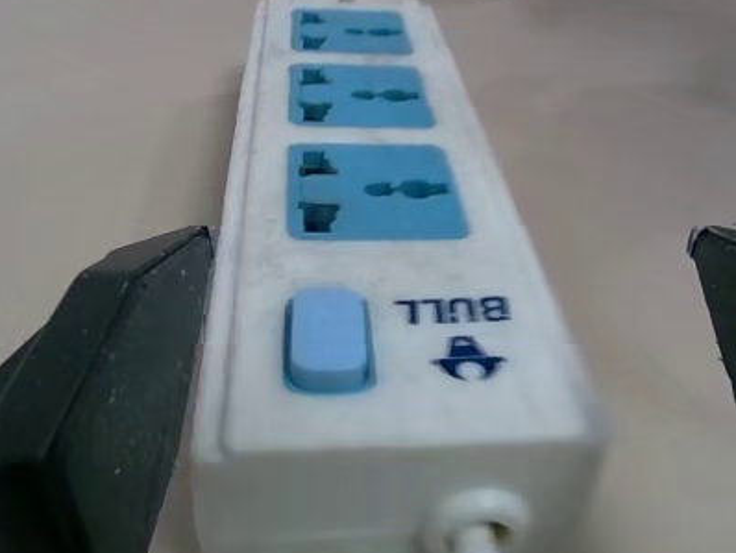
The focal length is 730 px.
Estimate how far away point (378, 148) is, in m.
0.159
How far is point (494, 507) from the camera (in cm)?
10.4
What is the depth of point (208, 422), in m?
0.098
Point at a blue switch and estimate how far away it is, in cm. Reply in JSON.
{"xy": [330, 343], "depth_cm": 10.6}
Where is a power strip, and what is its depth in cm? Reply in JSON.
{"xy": [394, 398], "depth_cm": 10.2}
